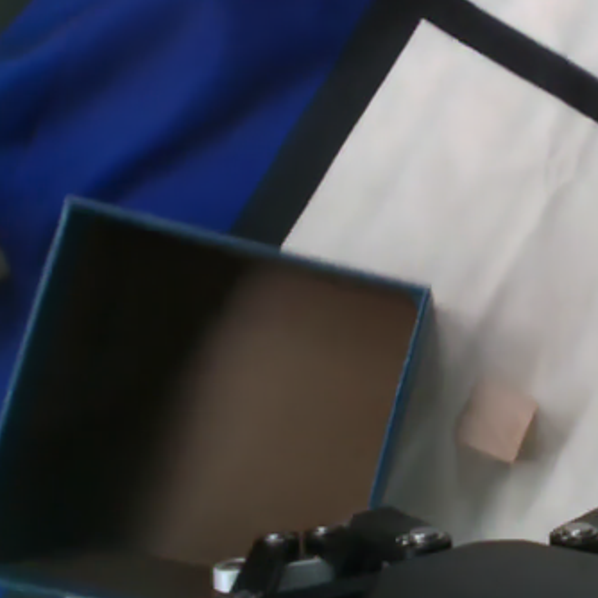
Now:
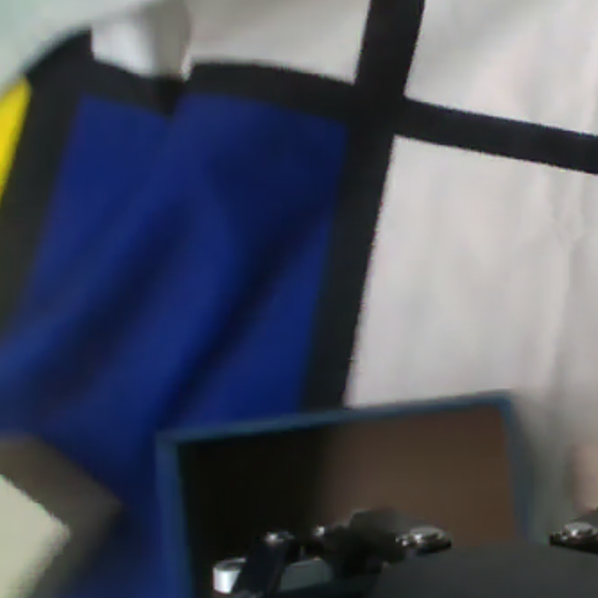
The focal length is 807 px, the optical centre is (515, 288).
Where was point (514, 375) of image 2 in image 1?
[450, 293]
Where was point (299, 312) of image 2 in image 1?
[262, 153]
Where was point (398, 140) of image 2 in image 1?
[423, 25]
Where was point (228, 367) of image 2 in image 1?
[170, 180]
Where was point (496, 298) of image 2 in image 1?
[462, 211]
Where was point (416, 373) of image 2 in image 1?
[355, 255]
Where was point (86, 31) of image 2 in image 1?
out of view
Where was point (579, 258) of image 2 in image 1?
[557, 202]
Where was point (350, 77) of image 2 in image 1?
out of view
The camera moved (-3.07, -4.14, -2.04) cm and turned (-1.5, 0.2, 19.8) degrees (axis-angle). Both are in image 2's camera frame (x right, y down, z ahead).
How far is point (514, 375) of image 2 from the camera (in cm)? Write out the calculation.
Same point in image 1: (450, 293)
Lens distortion: small
Without the rotation = (450, 293) rotated by (1.5, -0.2, -19.8) degrees = (449, 294)
Disparity in y = 294 - 375 = -81 px
Pixels from centre = 294 - 288 = 6 px
Depth = (focal length * move down - pixels from centre * move ahead) / disparity = (807 * (-4.14) - 6 * (-2.04)) / (-81) = (-3340.98 - (-12.24)) / (-81) = -3328.74 / (-81) = 41.1 cm
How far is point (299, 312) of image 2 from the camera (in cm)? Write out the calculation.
Same point in image 1: (262, 153)
Lens distortion: small
Without the rotation = (262, 153) rotated by (1.5, -0.2, -19.8) degrees = (224, 226)
Disparity in y = 226 - 312 = -86 px
Pixels from centre = 226 - 288 = -62 px
Depth = (focal length * move down - pixels from centre * move ahead) / disparity = (807 * (-4.14) - (-62) * (-2.04)) / (-86) = (-3340.98 - 126.48) / (-86) = -3467.46 / (-86) = 40.3 cm
